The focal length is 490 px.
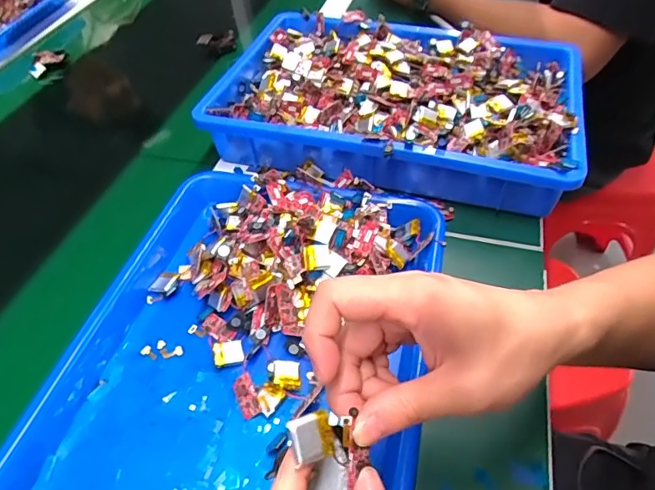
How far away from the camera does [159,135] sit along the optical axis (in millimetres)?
1296

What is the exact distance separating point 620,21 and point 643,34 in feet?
0.155

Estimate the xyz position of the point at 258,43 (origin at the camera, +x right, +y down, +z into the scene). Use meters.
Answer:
(-0.080, -0.236, 0.573)

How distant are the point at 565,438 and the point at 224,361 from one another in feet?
1.223

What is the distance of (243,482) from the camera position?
30.8 centimetres

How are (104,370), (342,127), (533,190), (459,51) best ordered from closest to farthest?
(104,370) < (533,190) < (342,127) < (459,51)

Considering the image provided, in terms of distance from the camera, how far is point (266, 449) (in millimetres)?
321

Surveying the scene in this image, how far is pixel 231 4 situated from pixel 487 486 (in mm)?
1272

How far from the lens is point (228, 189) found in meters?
0.469

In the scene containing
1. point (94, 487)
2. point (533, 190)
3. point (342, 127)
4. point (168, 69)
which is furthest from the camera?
point (168, 69)

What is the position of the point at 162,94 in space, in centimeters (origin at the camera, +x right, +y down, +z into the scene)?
(-42.3, -38.8, 127.3)

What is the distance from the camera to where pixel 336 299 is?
224mm

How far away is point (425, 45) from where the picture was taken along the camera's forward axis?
56.4 centimetres

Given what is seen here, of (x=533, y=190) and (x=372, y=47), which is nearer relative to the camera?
(x=533, y=190)

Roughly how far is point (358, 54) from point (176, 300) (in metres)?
0.342

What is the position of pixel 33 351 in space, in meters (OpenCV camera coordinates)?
(-0.555, 0.201, 0.950)

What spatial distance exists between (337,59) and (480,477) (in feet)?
1.449

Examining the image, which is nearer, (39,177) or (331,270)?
(331,270)

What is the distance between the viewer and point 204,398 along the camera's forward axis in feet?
1.128

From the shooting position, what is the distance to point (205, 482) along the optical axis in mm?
307

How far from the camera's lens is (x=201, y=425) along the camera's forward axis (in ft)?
1.091

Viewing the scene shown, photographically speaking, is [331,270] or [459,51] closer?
[331,270]

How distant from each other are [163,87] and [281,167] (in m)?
0.881
